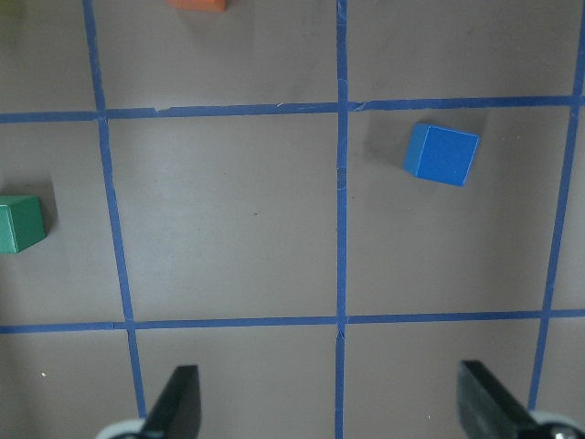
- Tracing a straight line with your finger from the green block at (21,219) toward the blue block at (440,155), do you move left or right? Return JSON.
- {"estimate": "right"}
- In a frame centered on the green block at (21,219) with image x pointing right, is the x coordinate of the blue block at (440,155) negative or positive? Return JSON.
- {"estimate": "positive"}
